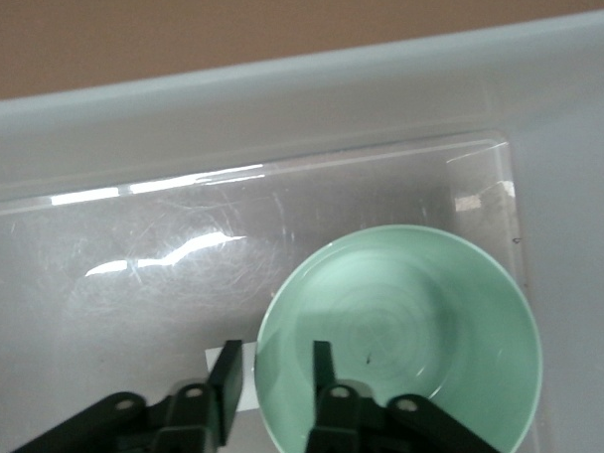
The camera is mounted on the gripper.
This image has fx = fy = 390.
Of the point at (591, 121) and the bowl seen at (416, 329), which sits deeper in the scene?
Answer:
The bowl seen at (416, 329), I'd say.
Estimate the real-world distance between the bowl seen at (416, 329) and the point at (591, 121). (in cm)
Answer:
Approximately 12.3 cm.
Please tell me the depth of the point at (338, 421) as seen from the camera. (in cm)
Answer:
It's about 10.0 cm away.
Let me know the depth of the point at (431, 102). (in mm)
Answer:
Close to 147 mm.
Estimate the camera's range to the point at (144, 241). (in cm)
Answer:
Roughly 20.1 cm from the viewpoint.
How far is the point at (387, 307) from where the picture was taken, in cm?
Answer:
Roughly 20.5 cm from the viewpoint.
